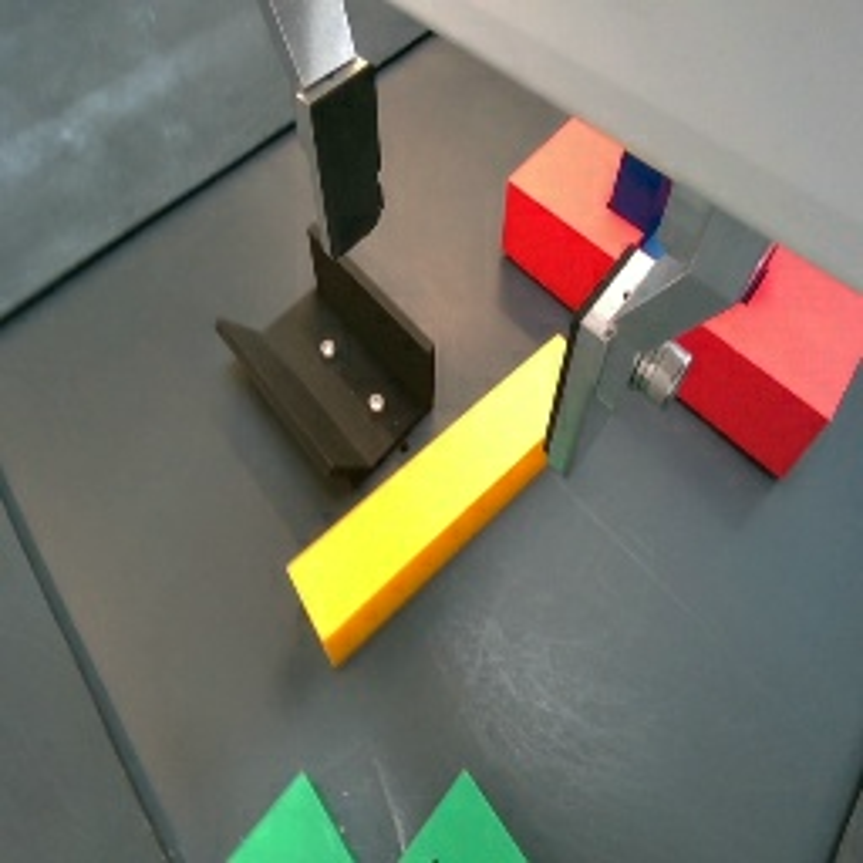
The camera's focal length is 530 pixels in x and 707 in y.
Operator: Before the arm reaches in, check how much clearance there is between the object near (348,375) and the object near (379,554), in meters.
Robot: around 0.02 m
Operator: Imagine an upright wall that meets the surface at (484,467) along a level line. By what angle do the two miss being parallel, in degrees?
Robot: around 90 degrees
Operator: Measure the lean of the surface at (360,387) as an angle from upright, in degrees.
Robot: around 90 degrees
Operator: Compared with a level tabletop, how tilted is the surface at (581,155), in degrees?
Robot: around 1 degree
